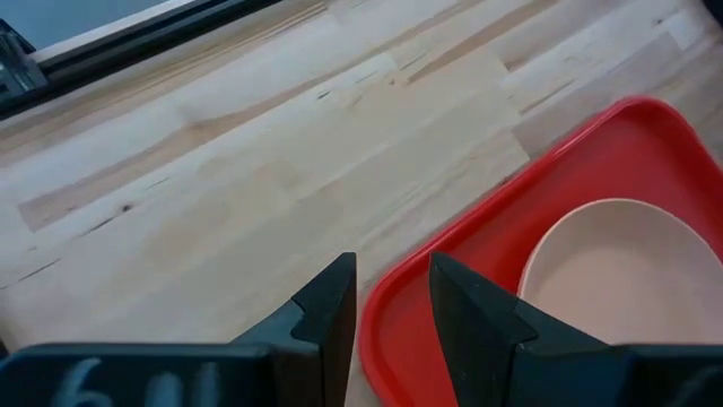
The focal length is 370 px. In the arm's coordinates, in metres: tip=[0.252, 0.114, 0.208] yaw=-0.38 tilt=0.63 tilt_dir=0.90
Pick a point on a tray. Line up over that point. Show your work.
Tray: pixel (636, 157)
Spot straight below the gripper: (326, 291)
Gap right in the image ≈ 0.356 m
Gap up in the image ≈ 0.150 m
Image right, in the arm's axes = (cos(yaw), sin(yaw)) = (cos(-0.38), sin(-0.38)) = (0.929, -0.371)
Image up, in the arm's axes = (-sin(yaw), cos(yaw)) = (0.371, 0.929)
Move = gap right × image right + gap up × image up = 0.356 × (0.929, -0.371) + 0.150 × (0.371, 0.929) = (0.386, 0.007) m
Target = tip + move = (0.252, 0.114) + (0.386, 0.007) = (0.638, 0.121) m
Distance to move = √(0.386² + 0.007²) = 0.386 m
Lined up before the move (within 0.02 m)? 0.386 ≥ 0.02, so no
